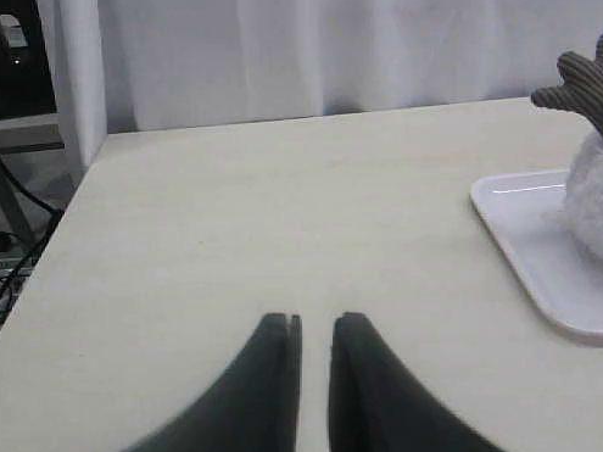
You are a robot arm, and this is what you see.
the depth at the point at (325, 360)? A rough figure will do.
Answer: approx. 40 cm
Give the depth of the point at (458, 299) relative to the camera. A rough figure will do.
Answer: approx. 40 cm
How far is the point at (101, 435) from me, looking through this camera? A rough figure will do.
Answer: approx. 35 cm
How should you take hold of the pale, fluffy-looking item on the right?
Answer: Gently, with a light grip
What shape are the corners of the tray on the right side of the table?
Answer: Rounded
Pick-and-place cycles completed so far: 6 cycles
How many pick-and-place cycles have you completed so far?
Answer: 6 cycles
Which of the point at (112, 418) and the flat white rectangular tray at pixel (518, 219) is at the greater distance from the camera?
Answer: the flat white rectangular tray at pixel (518, 219)
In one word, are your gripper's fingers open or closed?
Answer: Open
